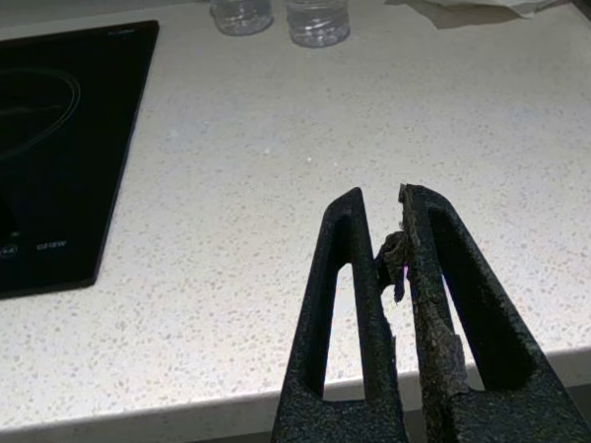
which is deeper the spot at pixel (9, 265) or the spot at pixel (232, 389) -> The farther one is the spot at pixel (9, 265).
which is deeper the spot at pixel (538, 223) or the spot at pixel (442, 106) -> The farther one is the spot at pixel (442, 106).
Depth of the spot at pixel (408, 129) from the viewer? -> 53.0cm from the camera.
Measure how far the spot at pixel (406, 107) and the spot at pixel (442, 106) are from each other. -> About 3.2cm apart.
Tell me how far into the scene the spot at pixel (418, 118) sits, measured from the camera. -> Roughly 54.1cm.
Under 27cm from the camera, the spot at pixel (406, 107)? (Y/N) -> N
